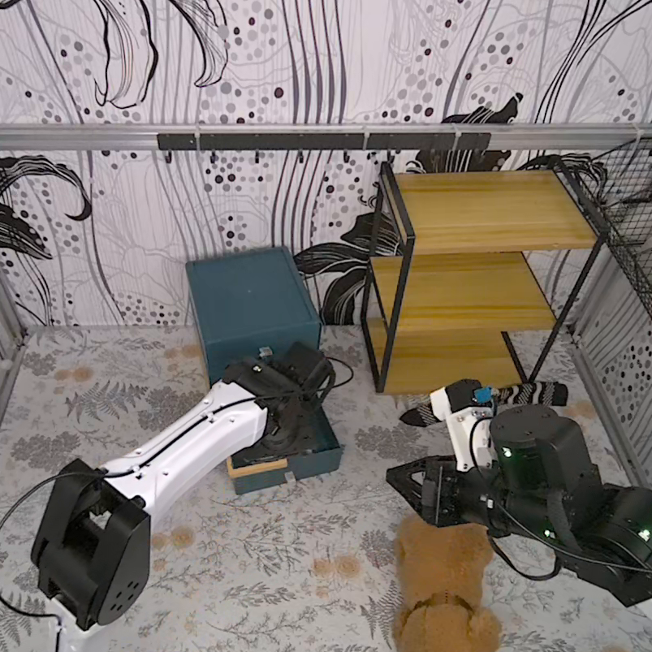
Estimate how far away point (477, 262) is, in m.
1.114
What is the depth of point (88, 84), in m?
0.893
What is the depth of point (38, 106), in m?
0.915
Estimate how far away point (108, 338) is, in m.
1.233
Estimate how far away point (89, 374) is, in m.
1.162
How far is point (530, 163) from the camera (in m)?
1.005
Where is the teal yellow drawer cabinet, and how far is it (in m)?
(243, 311), 0.957 m
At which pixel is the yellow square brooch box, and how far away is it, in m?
(239, 465), 0.897 m
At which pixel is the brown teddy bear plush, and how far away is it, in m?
(445, 632), 0.756 m
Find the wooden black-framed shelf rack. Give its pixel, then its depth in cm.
(438, 307), 100.4 cm
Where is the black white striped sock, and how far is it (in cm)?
(547, 393), 110.3 cm
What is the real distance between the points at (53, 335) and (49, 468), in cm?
32.6
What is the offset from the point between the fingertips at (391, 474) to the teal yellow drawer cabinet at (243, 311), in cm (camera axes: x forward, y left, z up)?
27.3, 18.3, 22.1
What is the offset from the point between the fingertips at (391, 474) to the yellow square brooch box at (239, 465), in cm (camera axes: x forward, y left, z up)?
21.3, 18.5, -1.9
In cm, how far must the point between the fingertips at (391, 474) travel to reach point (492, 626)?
25.0
